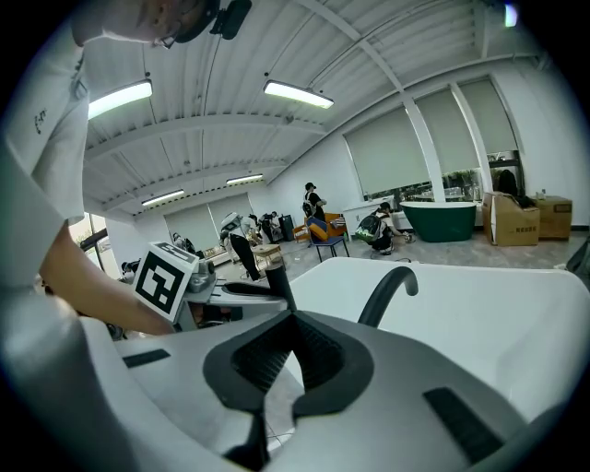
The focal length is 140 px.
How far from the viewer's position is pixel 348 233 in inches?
117.75

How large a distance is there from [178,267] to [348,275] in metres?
0.911

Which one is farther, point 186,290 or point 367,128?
point 367,128

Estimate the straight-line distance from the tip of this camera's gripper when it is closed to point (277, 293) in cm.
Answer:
9.6

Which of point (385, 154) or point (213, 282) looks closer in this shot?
point (213, 282)

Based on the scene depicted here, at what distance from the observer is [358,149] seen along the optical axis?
265.9 cm

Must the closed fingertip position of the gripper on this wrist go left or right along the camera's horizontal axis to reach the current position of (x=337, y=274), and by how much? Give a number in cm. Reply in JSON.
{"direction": "right", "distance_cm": 28.4}

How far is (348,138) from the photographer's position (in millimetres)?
2723

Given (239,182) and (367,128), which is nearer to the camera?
(367,128)

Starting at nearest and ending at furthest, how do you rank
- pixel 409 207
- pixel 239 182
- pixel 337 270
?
pixel 337 270, pixel 409 207, pixel 239 182

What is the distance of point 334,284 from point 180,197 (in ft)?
16.137

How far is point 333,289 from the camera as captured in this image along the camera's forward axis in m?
0.867

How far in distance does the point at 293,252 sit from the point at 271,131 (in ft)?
9.320

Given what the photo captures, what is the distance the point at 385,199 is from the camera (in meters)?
2.370

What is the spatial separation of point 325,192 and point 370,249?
2.098 metres

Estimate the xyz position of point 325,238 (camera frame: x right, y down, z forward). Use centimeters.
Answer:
(44.1, -1.7, 207.2)

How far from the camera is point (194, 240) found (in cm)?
376.9

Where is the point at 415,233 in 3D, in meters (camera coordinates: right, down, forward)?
(2.218, -0.108, 2.150)

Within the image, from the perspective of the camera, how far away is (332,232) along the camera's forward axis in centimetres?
314.6

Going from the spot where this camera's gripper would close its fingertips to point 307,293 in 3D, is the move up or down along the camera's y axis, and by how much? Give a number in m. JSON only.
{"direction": "down", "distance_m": 0.273}

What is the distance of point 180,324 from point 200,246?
475.6 centimetres

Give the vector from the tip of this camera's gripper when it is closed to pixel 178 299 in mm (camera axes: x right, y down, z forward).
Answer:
(-120, 11, 10)

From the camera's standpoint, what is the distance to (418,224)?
169.9 centimetres

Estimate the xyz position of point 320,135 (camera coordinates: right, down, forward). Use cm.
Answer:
(57.1, -251.6, 288.0)

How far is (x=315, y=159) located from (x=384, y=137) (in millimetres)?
1858

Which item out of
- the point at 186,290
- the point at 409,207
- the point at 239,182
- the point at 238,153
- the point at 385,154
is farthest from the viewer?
the point at 239,182

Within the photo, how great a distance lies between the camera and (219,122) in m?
1.512
